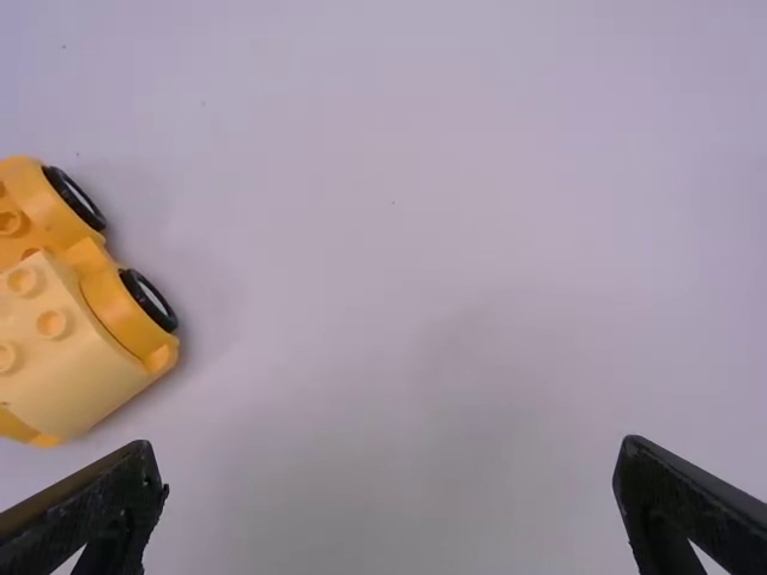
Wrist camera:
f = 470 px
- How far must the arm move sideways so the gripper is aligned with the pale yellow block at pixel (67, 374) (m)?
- left by 0.096 m
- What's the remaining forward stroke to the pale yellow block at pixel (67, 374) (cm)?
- 4.4 cm
